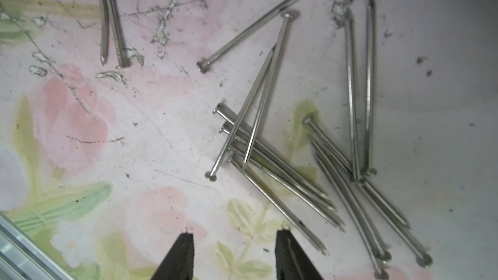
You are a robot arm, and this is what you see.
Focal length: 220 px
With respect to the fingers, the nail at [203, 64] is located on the left.
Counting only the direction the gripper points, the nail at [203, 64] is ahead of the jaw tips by 5.1 cm.
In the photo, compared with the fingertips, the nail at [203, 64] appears higher.
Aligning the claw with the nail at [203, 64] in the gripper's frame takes 1.6 cm left and 6.0 cm up.
